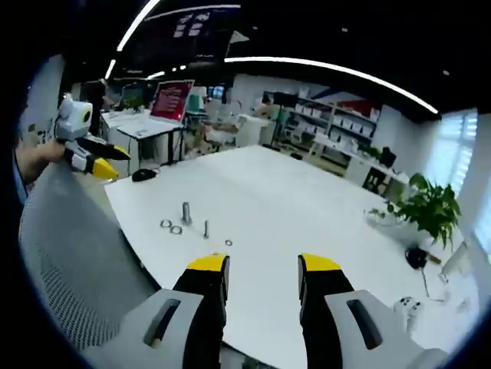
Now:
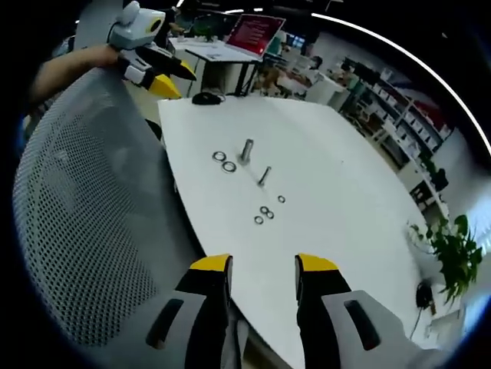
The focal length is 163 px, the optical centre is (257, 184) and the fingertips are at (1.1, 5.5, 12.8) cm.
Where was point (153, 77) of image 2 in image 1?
[93, 162]
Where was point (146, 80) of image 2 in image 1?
[88, 166]
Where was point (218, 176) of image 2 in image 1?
[169, 240]
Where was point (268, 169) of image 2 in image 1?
[206, 223]
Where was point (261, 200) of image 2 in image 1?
[210, 249]
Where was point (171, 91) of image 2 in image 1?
[112, 173]
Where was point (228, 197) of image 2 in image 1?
[182, 255]
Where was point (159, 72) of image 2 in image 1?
[98, 157]
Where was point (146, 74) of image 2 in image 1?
[87, 160]
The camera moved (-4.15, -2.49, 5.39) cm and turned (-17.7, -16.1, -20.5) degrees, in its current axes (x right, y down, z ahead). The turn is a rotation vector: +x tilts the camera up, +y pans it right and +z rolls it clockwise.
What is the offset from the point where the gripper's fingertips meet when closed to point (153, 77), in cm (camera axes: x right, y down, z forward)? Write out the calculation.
Same point in image 1: (93, 162)
Lens distortion: too large to triangulate
Depth ≈ 15.4 cm
Right of the camera ≈ -14.6 cm
Down from the camera ≈ -14.9 cm
Offset = (right, down, depth) - fingertips = (-14.6, -14.9, 15.4) - (1.1, 5.5, 12.8) = (-15.7, -20.4, 2.6) cm
Between the fingers? no
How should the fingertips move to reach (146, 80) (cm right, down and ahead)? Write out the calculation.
Same point in image 1: (88, 166)
Lens distortion: too large to triangulate
Depth ≈ 15.3 cm
Right of the camera ≈ -15.7 cm
Down from the camera ≈ -14.7 cm
Offset = (right, down, depth) - fingertips = (-15.7, -14.7, 15.3) - (1.1, 5.5, 12.8) = (-16.8, -20.2, 2.5) cm
Between the fingers? no
